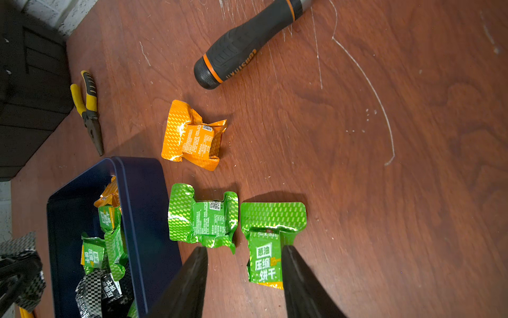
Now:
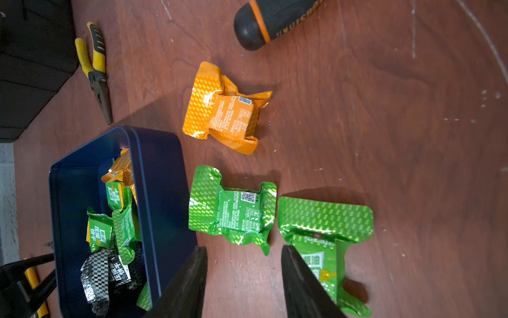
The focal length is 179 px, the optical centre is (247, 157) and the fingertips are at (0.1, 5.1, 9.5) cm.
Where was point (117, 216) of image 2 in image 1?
[109, 237]
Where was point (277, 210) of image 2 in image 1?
[239, 214]
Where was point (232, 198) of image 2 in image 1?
[203, 208]
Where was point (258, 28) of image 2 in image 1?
[211, 74]
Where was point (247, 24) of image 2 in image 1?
[203, 72]
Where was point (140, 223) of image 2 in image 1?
[127, 240]
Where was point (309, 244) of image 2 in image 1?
[261, 238]
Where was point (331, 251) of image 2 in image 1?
[277, 241]
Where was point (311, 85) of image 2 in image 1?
[256, 112]
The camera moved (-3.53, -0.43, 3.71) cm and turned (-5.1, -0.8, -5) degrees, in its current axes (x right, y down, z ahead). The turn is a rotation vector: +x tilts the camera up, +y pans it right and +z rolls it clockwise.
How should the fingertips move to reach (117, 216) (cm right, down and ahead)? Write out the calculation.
Same point in image 1: (109, 237)
Lens distortion: small, but non-square pixels can throw off triangulation
Depth ≈ 22.7 cm
Right of the camera ≈ -16.5 cm
Down from the camera ≈ 7.0 cm
Offset = (right, down, depth) - fingertips = (-16.5, 7.0, 22.7) - (0.1, 5.1, 9.5) = (-16.6, 1.9, 13.2) cm
Between the fingers? no
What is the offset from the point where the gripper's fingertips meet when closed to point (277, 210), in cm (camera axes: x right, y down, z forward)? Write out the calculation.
Same point in image 1: (239, 214)
Lens distortion: small
Without the rotation = (239, 214) rotated by (5.1, 0.8, 5) degrees = (238, 196)
Disparity in x = 238 - 277 = -39 px
Pixels from centre = 238 - 247 = -9 px
Depth = (focal length * move right - pixels from centre * move ahead) / disparity = (179 * (-3.53) - (-9) * 3.71) / (-39) = (-631.87 - (-33.39)) / (-39) = -598.48 / (-39) = 15.3 cm
Right of the camera ≈ 2.6 cm
Down from the camera ≈ 4.3 cm
Offset = (right, down, depth) - fingertips = (2.6, 4.3, 15.3) - (0.1, 5.1, 9.5) = (2.5, -0.8, 5.8) cm
Between the fingers? no
